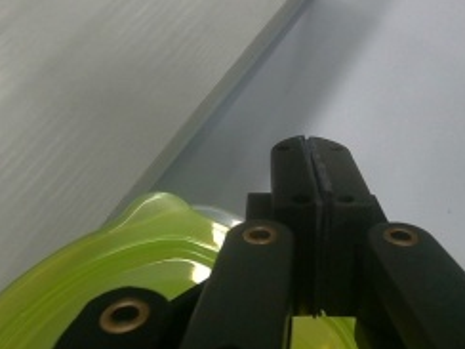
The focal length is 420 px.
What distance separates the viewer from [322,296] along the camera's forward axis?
0.09 m

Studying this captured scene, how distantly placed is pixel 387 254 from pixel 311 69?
0.15 metres

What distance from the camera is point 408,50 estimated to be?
0.674ft

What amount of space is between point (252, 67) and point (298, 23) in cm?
3.8

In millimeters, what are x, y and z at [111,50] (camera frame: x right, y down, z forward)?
(-53, -55, 192)

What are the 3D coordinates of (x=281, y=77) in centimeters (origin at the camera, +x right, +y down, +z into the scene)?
(2.4, -4.7, 20.1)

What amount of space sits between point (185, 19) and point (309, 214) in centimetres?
14.3

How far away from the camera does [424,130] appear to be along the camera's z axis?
0.604ft

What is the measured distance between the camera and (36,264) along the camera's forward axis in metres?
0.14

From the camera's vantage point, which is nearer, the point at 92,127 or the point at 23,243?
the point at 23,243

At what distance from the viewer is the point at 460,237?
0.16 metres

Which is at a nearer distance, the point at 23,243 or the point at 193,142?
the point at 23,243

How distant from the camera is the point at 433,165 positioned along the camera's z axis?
17.6 centimetres

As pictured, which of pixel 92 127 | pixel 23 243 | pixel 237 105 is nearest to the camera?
pixel 23 243

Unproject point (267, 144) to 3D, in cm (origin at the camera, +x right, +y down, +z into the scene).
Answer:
(1.6, -1.4, 18.4)

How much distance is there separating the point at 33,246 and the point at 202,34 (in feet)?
0.37

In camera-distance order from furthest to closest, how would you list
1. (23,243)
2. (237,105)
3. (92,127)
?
(237,105) → (92,127) → (23,243)

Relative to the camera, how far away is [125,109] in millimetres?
177

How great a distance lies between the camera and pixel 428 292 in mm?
60

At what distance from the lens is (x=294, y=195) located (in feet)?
0.30

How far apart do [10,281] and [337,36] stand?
0.588 feet

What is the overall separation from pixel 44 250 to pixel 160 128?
6.1 centimetres
